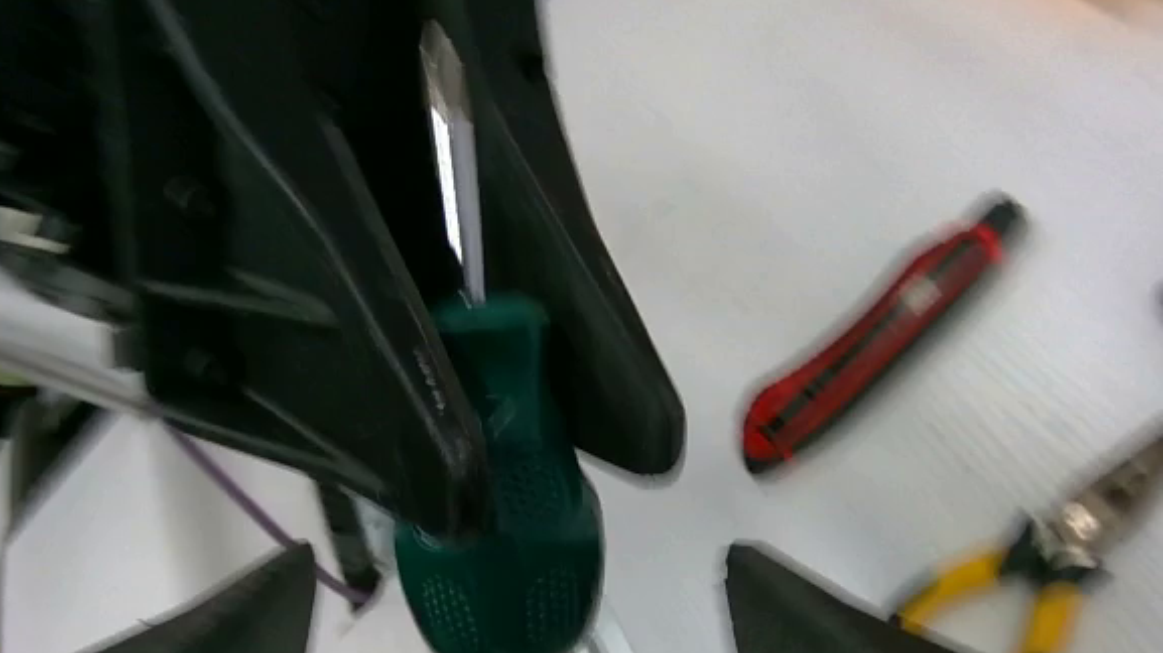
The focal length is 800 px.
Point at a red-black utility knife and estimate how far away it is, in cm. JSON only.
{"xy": [797, 408], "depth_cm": 36.0}
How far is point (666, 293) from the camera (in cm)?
44.8
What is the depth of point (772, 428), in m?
0.365
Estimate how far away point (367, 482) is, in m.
0.113
